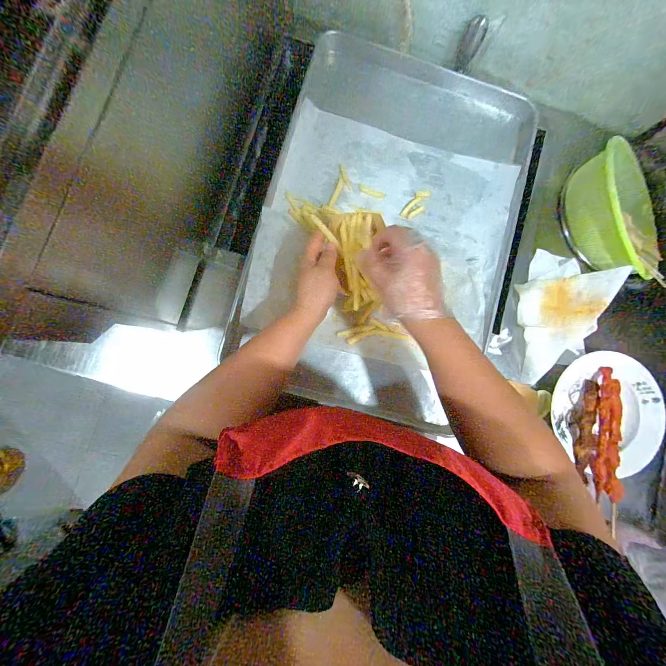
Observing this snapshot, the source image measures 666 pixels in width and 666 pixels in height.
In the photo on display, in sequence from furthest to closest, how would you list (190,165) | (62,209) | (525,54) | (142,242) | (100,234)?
(525,54) → (190,165) → (142,242) → (100,234) → (62,209)

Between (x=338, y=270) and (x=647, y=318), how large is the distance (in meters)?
0.589

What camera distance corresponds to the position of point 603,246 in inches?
19.58

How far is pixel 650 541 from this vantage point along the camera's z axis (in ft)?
1.602

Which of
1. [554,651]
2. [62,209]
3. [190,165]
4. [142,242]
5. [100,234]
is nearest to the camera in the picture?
[554,651]

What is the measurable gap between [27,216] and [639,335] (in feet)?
2.814

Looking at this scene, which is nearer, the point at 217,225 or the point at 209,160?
the point at 209,160

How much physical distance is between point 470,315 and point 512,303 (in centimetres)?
8.6

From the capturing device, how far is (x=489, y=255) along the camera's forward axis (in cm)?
48.8

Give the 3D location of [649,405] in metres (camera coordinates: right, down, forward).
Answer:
(0.508, 0.116, 0.476)

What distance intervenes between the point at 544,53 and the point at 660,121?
22.9cm

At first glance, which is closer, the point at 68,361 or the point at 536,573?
the point at 536,573

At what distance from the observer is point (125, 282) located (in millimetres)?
335

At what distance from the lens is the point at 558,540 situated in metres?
0.228

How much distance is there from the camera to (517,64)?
50.1 centimetres

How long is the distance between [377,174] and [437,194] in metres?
0.108

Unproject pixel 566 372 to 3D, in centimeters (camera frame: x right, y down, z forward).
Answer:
(37.1, 6.3, 47.2)

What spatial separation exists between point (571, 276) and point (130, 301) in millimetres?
655

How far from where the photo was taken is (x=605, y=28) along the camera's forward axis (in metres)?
0.448

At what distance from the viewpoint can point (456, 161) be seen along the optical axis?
0.504 metres

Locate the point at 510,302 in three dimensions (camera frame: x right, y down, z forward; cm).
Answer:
(30.0, -5.2, 50.1)

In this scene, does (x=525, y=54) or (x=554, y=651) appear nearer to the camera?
(x=554, y=651)

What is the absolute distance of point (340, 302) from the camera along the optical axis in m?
0.456
